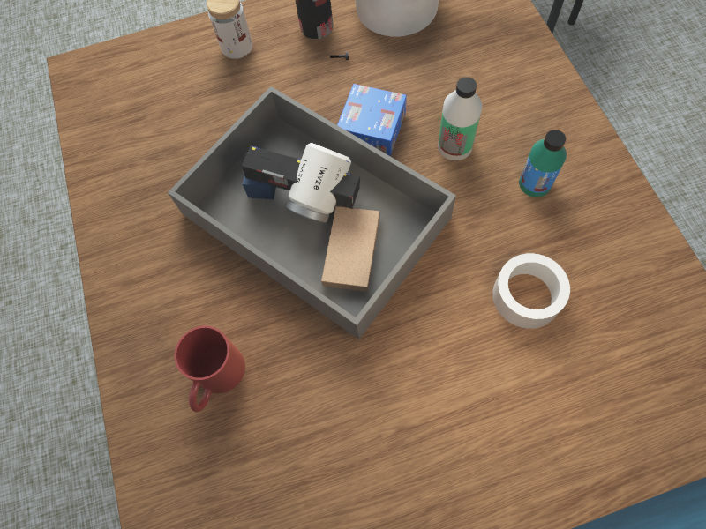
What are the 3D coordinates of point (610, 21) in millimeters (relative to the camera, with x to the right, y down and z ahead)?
(993, -938, 2213)

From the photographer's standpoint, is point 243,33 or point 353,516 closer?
point 353,516

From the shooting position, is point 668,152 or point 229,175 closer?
point 229,175

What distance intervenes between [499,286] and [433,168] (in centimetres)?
25.7

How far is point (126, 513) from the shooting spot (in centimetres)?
80.6

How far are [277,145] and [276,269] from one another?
0.925 ft

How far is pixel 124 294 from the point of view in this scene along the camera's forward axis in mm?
939

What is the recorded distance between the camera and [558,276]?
860 millimetres

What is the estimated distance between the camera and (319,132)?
1001mm

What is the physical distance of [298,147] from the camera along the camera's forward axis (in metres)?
1.030

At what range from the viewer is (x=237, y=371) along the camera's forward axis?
0.843 metres

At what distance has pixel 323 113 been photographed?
106.1 centimetres

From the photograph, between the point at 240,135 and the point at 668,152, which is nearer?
the point at 240,135

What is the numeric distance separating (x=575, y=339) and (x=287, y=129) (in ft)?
2.002

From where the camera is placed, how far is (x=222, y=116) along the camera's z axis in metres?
1.070

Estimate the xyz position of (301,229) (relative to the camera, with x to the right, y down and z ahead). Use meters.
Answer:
(-0.087, -0.059, 0.965)

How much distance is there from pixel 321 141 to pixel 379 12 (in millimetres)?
281
